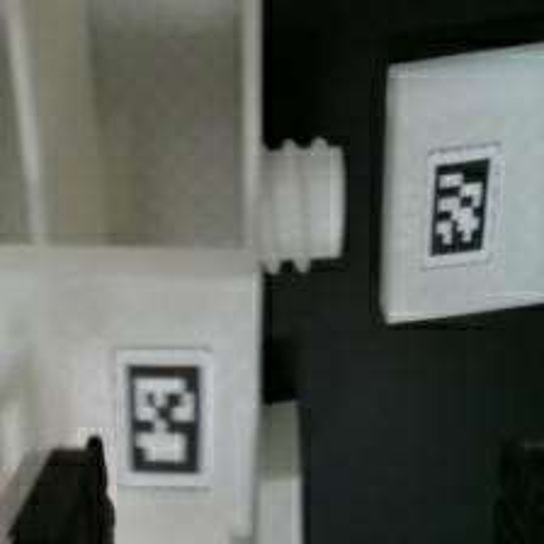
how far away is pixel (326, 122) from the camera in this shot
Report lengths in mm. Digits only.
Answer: 147
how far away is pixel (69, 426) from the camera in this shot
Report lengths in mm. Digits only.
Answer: 104
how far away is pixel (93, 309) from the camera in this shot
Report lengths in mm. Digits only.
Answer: 98
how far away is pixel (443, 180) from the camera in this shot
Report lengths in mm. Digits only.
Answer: 141
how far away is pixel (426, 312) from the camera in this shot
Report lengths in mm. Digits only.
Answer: 151
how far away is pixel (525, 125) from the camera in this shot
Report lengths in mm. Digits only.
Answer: 138
